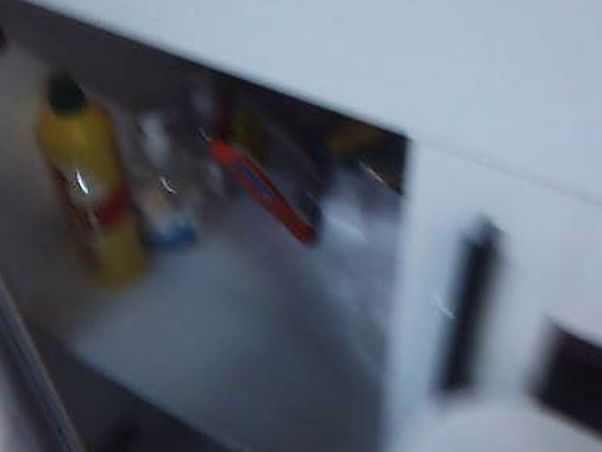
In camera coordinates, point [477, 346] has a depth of 12 inches.
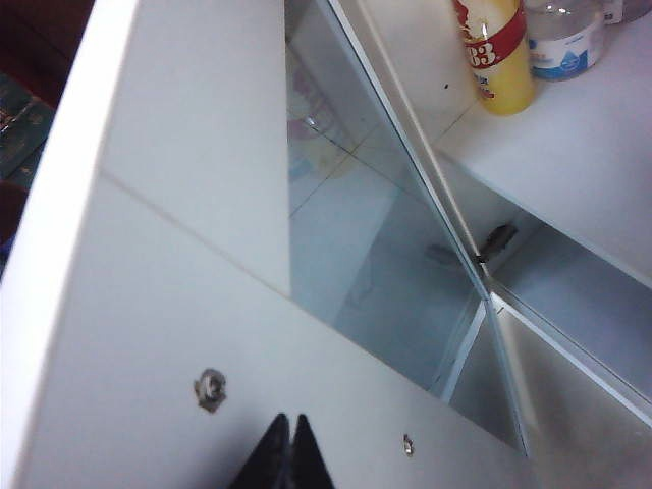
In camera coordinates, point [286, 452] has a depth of 3 inches.
